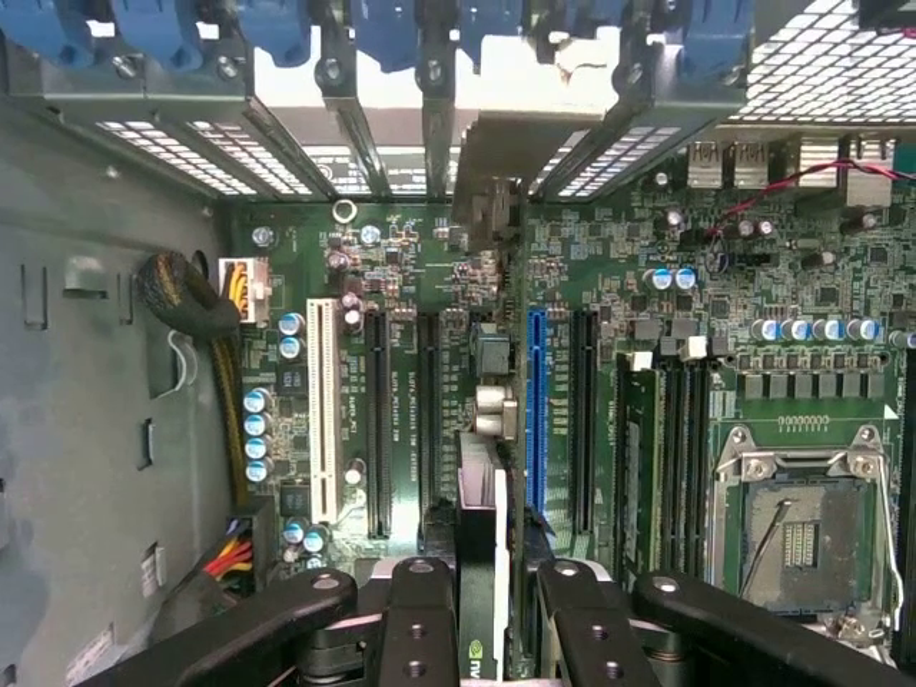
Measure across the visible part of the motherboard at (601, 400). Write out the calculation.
Actual size ~ 27.4 cm
Endpoints: (245, 385), (904, 413)
Size in the image = sqrt((904 - 245)**2 + (413 - 385)**2) = 660 px
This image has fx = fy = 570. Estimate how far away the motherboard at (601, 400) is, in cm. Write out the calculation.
Distance from the camera = focal length * actual size / size in the image = 570 * 27.4 / 660 = 23.7 cm
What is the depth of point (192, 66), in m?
0.107
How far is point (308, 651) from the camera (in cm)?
9.1
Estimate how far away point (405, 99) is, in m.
0.119
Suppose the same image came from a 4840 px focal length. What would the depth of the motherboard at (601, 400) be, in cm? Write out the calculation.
Distance from the camera = focal length * actual size / size in the image = 4840 * 27.4 / 660 = 200.9 cm
